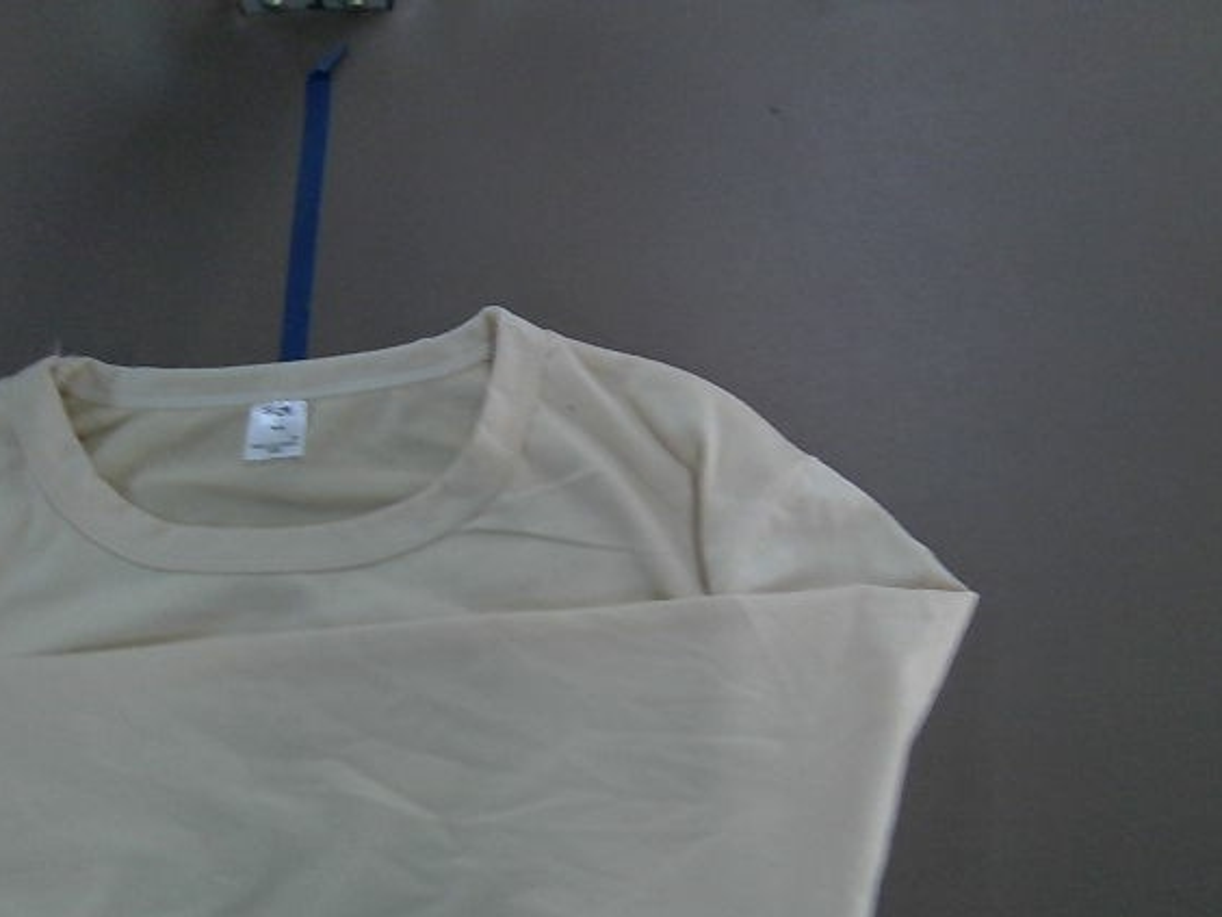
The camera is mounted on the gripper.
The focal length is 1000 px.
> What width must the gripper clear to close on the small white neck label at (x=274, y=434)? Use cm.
Approximately 2.2 cm.
